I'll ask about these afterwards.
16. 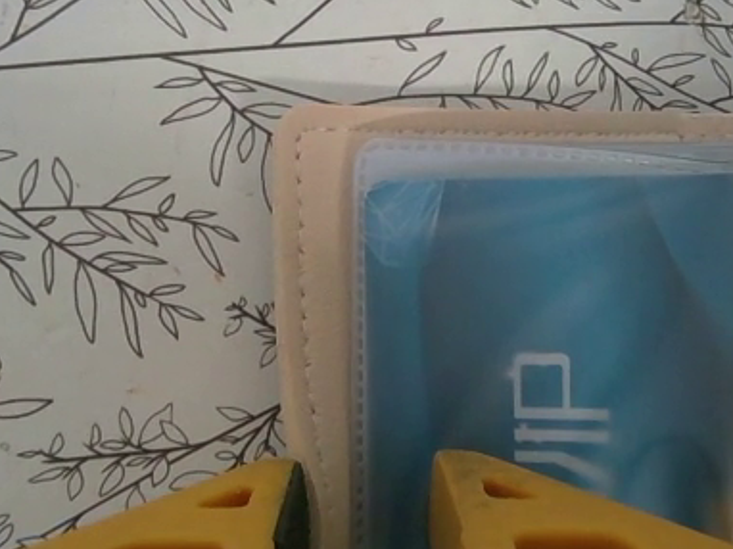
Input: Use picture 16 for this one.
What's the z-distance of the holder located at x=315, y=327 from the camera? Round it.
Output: 10 centimetres.
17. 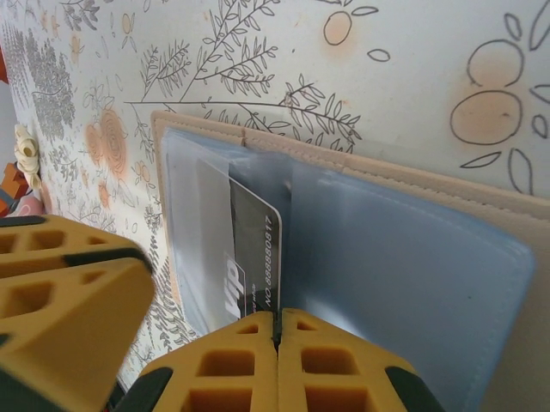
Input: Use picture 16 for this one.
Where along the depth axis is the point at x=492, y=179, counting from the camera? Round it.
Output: 10 centimetres.
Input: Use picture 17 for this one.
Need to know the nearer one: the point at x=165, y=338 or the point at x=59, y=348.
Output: The point at x=59, y=348.
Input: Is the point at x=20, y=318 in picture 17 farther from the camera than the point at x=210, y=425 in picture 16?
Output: Nope.
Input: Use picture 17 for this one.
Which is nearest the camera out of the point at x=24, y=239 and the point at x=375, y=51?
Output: The point at x=375, y=51.
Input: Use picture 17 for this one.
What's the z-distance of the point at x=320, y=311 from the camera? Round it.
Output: 9 centimetres.
